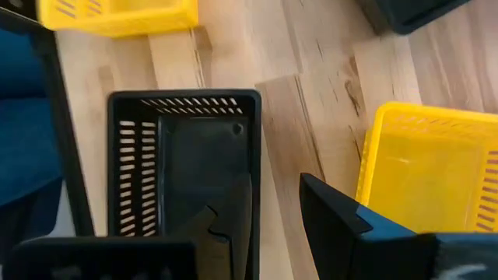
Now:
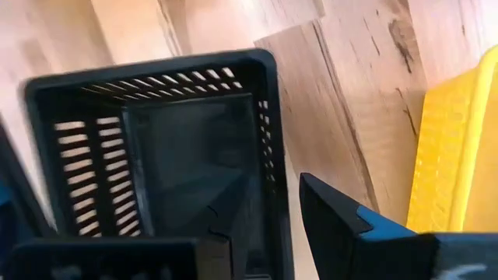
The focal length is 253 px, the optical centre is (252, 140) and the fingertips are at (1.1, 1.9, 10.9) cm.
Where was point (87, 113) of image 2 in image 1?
[138, 117]
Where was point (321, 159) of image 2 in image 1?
[294, 172]
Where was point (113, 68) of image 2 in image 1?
[165, 90]
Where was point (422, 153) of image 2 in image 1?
[362, 172]
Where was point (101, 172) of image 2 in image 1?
[138, 158]
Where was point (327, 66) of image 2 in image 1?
[302, 106]
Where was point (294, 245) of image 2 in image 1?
[261, 241]
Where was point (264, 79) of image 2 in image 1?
[254, 109]
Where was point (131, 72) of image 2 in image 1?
[174, 94]
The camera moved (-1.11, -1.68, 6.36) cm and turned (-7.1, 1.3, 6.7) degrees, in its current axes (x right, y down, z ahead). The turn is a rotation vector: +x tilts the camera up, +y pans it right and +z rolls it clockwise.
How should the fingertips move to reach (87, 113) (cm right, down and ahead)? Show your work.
Same point in image 1: (138, 117)
Lens distortion: small
Corrected for the turn = (138, 117) rotated by (7.1, -1.3, -6.7) degrees = (125, 99)
Parallax in x = 125 − 87 = 38 px
Pixels from centre = 125 − 252 = -127 px
Depth = (focal length × move right − pixels from centre × move ahead) / parallax = (253 × (-1.11) − (-127) × 6.36) / 38 = (-280.83 − (-807.72)) / 38 = 526.89 / 38 = 13.9 cm
Right of the camera = (x − centre x) × depth / focal length = (87 − 252) × 13.9 / 253 = -9.1 cm
Down from the camera = (y − centre y) × depth / focal length = (113 − 140) × 13.9 / 253 = -1.5 cm
From the fingertips = (right, down, depth) − fingertips = (-9.1, -1.5, 13.9) − (1.1, 1.9, 10.9) = (-10.2, -3.4, 3.0) cm
Between the fingers? no
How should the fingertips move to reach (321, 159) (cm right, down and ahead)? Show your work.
Same point in image 1: (294, 172)
Lens distortion: small
Corrected for the turn = (294, 172) rotated by (7.1, -1.3, -6.7) degrees = (289, 136)
Parallax in x = 289 − 321 = -32 px
Pixels from centre = 289 − 252 = 37 px
Depth = (focal length × move right − pixels from centre × move ahead) / parallax = (253 × (-1.11) − 37 × 6.36) / (-32) = (-280.83 − 235.32) / (-32) = -516.15 / (-32) = 16.1 cm
Right of the camera = (x − centre x) × depth / focal length = (321 − 252) × 16.1 / 253 = 4.4 cm
Down from the camera = (y − centre y) × depth / focal length = (159 − 140) × 16.1 / 253 = 1.2 cm
From the fingertips = (right, down, depth) − fingertips = (4.4, 1.2, 16.1) − (1.1, 1.9, 10.9) = (3.3, -0.7, 5.2) cm
Between the fingers? no
